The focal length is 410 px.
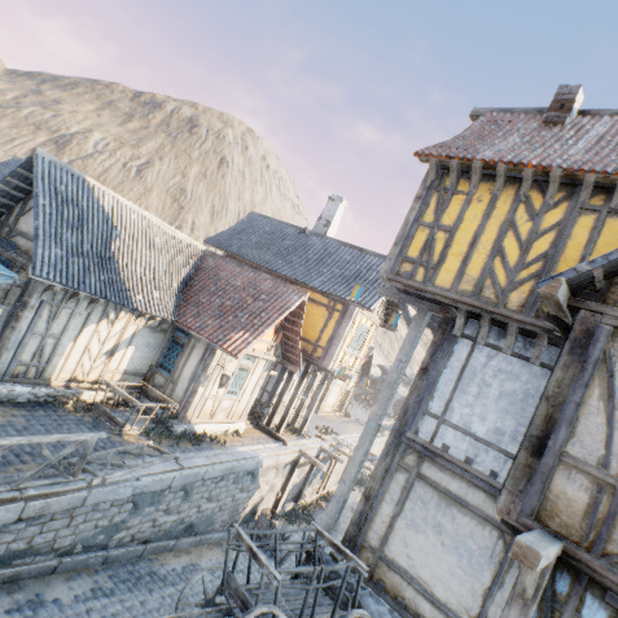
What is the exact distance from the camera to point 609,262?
17.9 ft

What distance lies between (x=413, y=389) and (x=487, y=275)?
9.60ft

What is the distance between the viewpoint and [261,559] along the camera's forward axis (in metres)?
6.67

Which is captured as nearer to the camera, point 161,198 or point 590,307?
point 590,307

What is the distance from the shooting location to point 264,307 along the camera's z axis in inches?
596

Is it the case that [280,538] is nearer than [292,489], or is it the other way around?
[280,538]

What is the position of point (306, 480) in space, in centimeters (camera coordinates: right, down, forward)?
(-17, 850, 2097)

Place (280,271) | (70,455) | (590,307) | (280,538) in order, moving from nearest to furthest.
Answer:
(590,307) < (70,455) < (280,538) < (280,271)

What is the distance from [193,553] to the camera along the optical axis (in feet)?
43.4

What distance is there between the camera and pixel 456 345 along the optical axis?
29.5ft

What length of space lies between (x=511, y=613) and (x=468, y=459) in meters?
3.27

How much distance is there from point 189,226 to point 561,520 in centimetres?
7419

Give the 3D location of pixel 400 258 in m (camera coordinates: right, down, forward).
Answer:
(2.10, -1.18, 9.59)

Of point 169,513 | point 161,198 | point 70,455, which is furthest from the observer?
point 161,198

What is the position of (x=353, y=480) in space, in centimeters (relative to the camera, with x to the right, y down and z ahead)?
(98, 387, 959)

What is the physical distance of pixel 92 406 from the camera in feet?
40.7

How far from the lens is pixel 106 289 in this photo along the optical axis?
12014 millimetres

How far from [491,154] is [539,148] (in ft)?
3.27

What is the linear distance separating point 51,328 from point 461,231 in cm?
1097

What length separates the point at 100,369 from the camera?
13332mm

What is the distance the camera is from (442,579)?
26.0ft

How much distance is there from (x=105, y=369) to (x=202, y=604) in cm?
845

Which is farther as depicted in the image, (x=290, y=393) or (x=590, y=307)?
(x=290, y=393)
